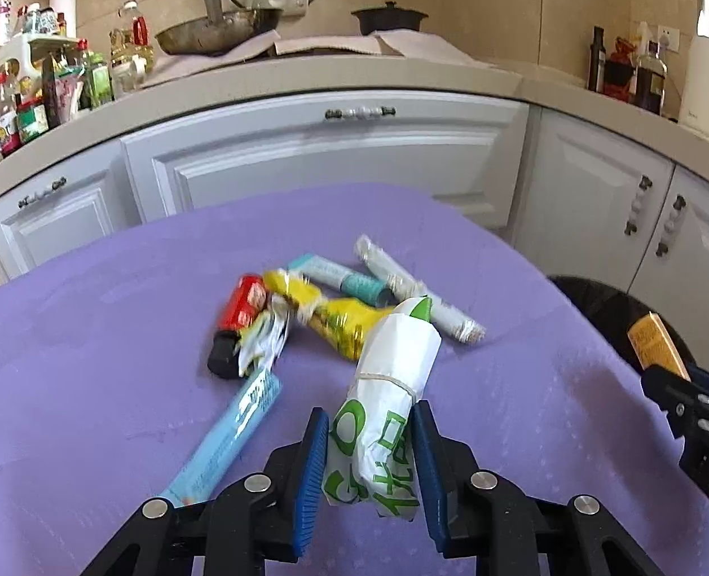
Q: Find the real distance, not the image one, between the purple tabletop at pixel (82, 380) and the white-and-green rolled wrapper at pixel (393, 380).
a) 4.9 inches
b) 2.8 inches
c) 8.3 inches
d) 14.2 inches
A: c
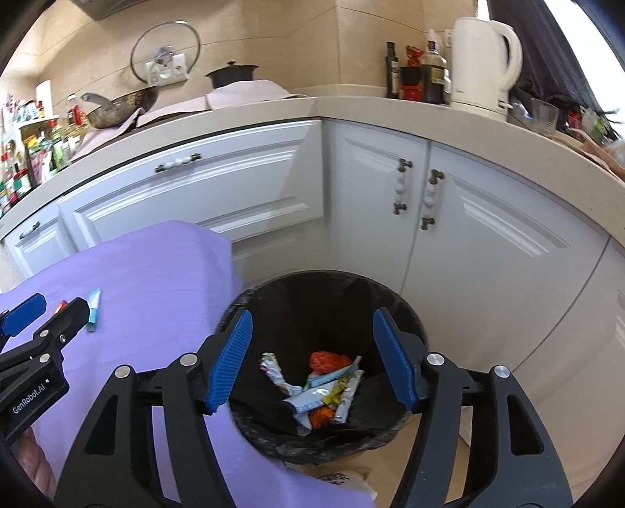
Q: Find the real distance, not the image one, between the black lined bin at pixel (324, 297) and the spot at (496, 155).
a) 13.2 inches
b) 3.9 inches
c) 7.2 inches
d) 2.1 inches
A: a
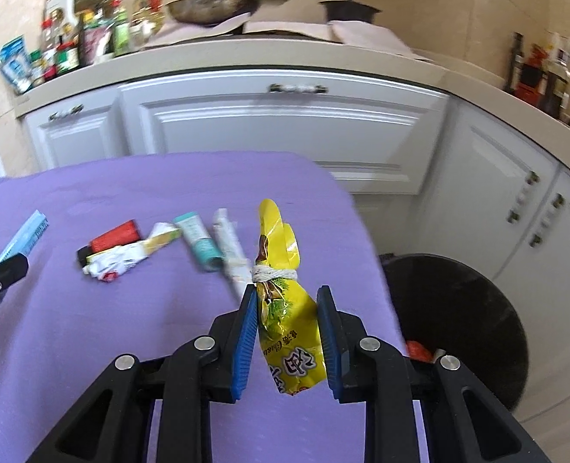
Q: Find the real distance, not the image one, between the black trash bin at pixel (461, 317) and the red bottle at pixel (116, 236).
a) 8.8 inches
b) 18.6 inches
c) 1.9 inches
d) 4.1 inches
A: b
